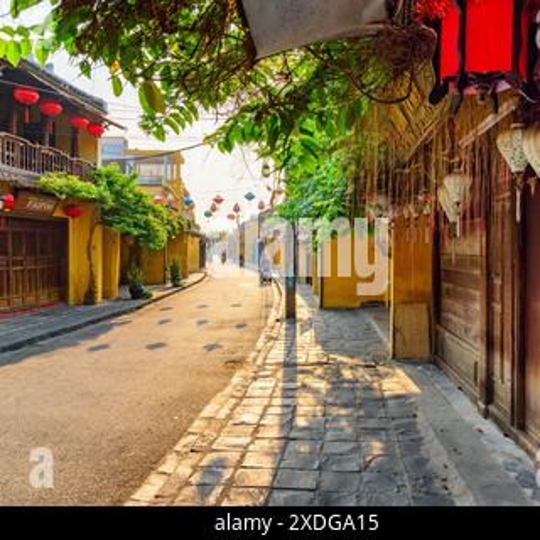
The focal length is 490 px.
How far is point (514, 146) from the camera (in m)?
3.33
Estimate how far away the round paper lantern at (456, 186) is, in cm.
473.8
